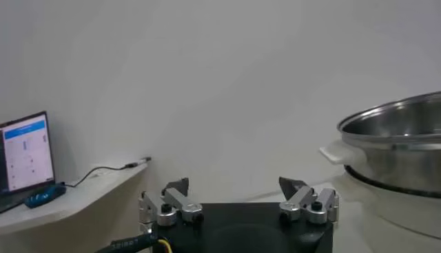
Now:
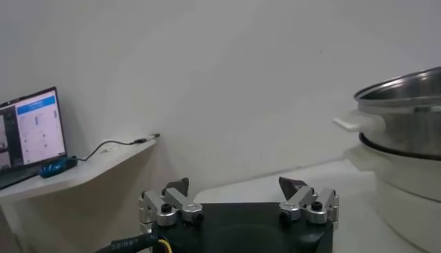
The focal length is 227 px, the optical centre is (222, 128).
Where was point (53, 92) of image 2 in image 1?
[43, 116]
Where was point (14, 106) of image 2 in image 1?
[1, 130]
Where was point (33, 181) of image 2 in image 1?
[19, 212]
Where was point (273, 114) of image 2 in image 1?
[264, 137]
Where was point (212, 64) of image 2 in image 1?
[203, 89]
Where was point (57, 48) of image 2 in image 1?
[49, 73]
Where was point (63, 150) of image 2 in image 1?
[51, 176]
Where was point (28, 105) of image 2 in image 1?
[16, 130]
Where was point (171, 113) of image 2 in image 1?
[162, 137]
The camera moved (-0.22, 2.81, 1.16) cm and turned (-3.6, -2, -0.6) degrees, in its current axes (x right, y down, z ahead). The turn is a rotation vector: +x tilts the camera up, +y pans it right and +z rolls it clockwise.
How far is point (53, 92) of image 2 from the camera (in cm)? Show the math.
In image 1: (43, 116)
Lens distortion: small
Corrected for the turn = (43, 116) rotated by (3.6, 2, 0.6) degrees = (55, 100)
Shift in y = 100 − 92 = 8 px, too small to triangulate
Depth by eye ≈ 72.9 cm
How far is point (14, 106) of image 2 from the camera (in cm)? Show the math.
In image 1: (1, 130)
Lens distortion: small
Corrected for the turn = (1, 130) rotated by (3.6, 2, 0.6) degrees = (16, 114)
Shift in y = 114 − 106 = 8 px, too small to triangulate
Depth by eye ≈ 75.8 cm
